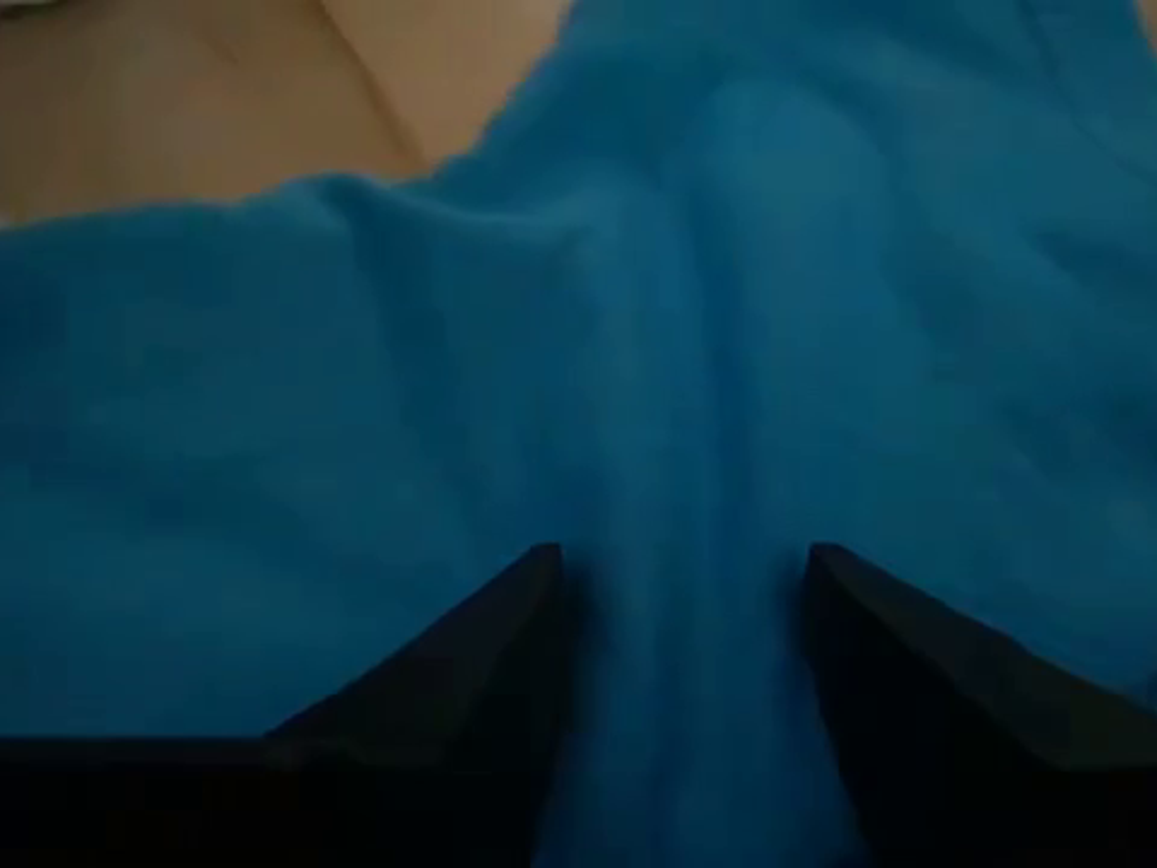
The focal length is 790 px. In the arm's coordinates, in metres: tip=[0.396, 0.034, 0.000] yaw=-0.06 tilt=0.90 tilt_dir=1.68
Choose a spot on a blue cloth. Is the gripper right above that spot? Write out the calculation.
Blue cloth: at (844, 278)
Going straight down, the gripper lands at: (693, 586)
Offset right in the picture ≈ 0.029 m
Offset up in the picture ≈ 0.053 m
Picture right, in the arm's axes = (cos(yaw), sin(yaw)) = (cos(-0.06), sin(-0.06)) = (0.998, -0.060)
Picture up, in the arm's axes = (-sin(yaw), cos(yaw)) = (0.060, 0.998)
Move = offset right · picture right + offset up · picture up = 0.029 · (0.998, -0.060) + 0.053 · (0.060, 0.998) = (0.032, 0.051) m
Target = tip + move = (0.396, 0.034) + (0.032, 0.051) = (0.428, 0.085) m
Length of the move = √(0.032² + 0.051²) = 0.060 m
Lined up (within 0.02 m)? 0.060 ≥ 0.02, so no
